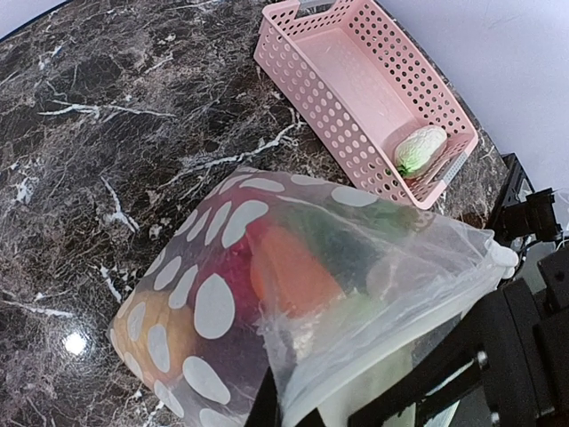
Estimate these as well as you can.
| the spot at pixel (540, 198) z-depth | 37 cm |
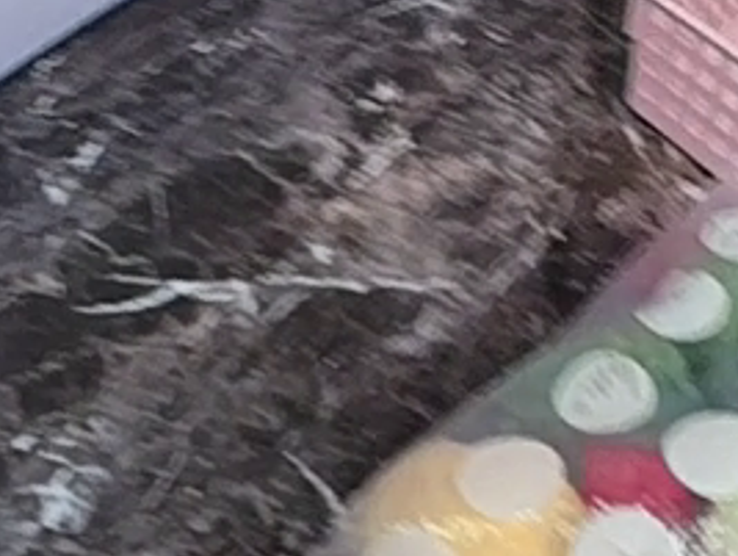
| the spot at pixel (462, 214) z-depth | 44 cm |
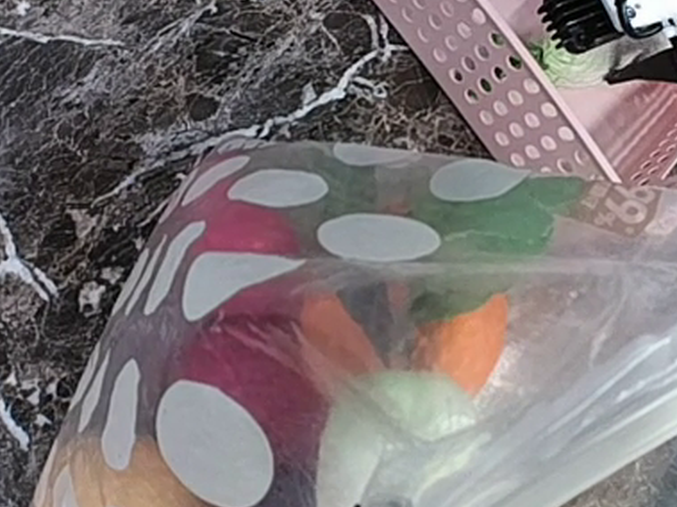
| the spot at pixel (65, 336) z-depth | 27 cm |
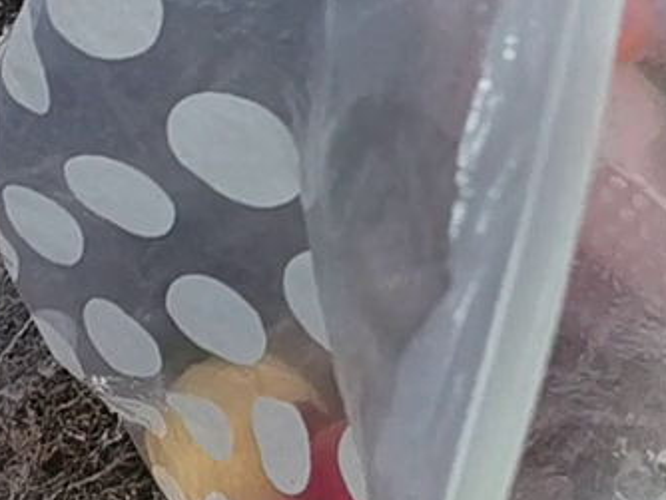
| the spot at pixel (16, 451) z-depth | 29 cm |
